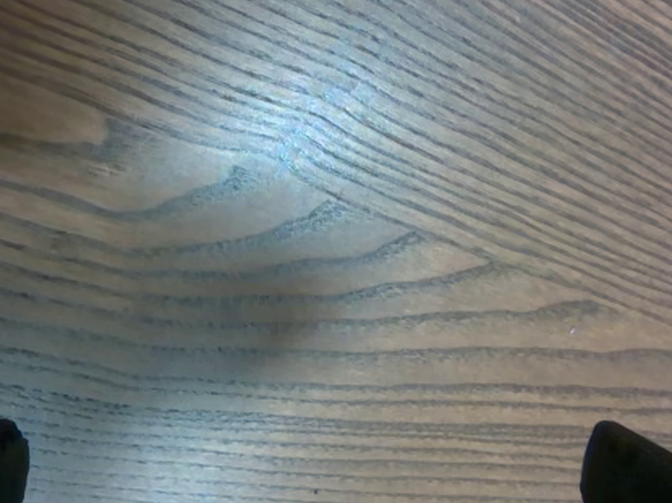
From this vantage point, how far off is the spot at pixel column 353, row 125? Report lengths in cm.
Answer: 16.2cm
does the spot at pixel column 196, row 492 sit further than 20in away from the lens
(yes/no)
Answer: no
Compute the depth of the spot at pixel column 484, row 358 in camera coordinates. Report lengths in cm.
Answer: 19.9cm
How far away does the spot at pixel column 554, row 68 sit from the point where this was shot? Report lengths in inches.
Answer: 7.1in
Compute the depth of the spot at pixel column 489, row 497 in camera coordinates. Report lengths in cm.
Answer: 21.7cm
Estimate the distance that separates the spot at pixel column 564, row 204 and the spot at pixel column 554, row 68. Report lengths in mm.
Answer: 47mm
